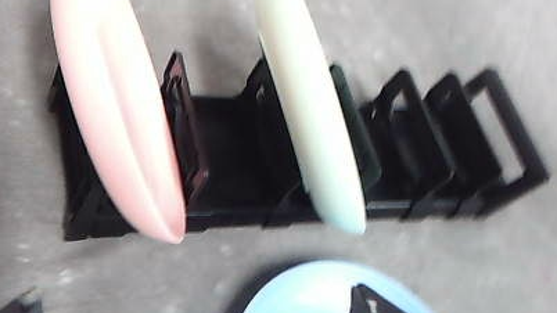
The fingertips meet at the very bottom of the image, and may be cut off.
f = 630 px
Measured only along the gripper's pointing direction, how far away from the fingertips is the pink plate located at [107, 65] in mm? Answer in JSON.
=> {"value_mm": 203}
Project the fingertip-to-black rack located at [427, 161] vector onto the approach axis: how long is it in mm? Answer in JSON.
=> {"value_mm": 388}
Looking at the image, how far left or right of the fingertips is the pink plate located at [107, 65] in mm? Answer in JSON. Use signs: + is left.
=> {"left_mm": 47}
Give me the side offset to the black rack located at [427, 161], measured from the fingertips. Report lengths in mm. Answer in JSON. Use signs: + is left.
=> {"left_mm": -190}
